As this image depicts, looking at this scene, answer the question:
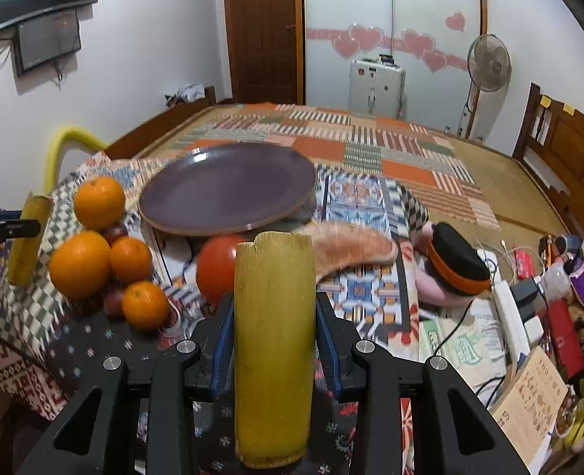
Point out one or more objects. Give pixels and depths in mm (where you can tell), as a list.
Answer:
- purple plate [227, 186]: 270 mm
- red tomato [217, 268]: 145 mm
- wooden headboard [562, 149]
- power strip [510, 315]
- black cap [457, 262]: 313 mm

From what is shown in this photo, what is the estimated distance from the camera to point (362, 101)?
1.496 meters

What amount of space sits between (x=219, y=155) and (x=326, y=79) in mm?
1907

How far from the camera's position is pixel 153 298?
139mm

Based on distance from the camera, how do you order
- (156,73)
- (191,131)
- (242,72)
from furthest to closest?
(242,72), (156,73), (191,131)

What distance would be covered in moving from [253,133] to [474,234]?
829mm

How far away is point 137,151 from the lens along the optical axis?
31.68 inches

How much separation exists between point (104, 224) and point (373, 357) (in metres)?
0.277

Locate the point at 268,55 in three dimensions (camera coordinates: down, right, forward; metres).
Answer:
(-1.944, -0.213, 2.144)

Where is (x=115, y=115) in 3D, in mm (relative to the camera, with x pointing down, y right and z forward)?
(-801, -1121, 1167)

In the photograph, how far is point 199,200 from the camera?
0.816ft

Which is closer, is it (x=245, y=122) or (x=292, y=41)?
(x=245, y=122)

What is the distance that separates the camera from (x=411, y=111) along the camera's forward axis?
5.624 ft

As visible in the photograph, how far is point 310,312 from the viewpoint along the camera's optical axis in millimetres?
99

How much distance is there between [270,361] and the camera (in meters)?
0.088

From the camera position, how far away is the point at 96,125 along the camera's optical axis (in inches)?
41.06

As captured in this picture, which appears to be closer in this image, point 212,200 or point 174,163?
point 212,200

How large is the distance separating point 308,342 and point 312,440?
69mm
